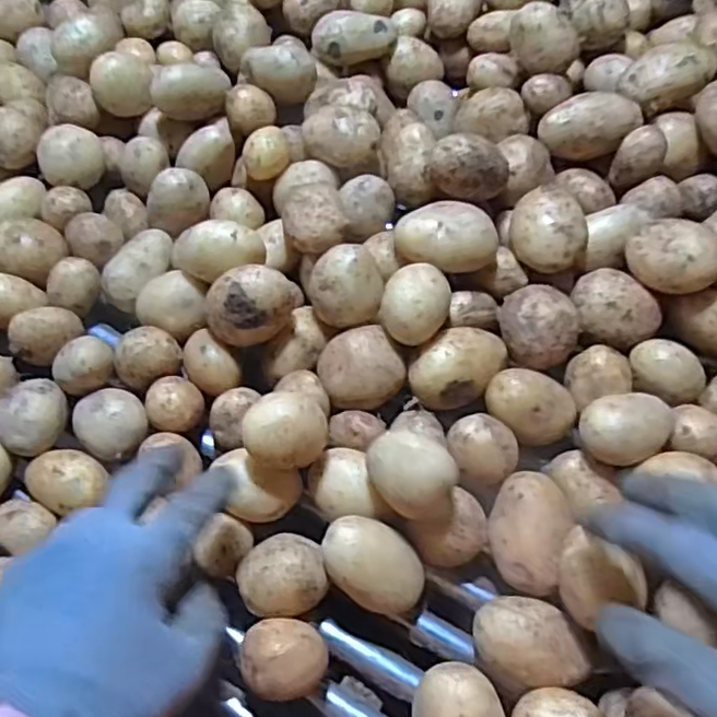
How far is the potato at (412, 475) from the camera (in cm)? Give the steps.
Endpoints: (368, 475), (459, 475)
Actual span ≈ 4.9 cm
Apparent span = 459 - 368 = 91 px
Focal length ≈ 670 px
Depth = focal length · actual span / apparent span = 670 · 4.9 / 91 = 36.1 cm
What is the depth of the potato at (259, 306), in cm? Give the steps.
Endpoints: (204, 302), (301, 302)
Actual span ≈ 6.1 cm
Apparent span = 301 - 204 = 97 px
Depth = focal length · actual span / apparent span = 670 · 6.1 / 97 = 42.1 cm
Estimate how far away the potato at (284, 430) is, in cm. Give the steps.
Endpoints: (240, 430), (328, 430)
Actual span ≈ 5.0 cm
Apparent span = 328 - 240 = 88 px
Depth = focal length · actual span / apparent span = 670 · 5.0 / 88 = 38.1 cm
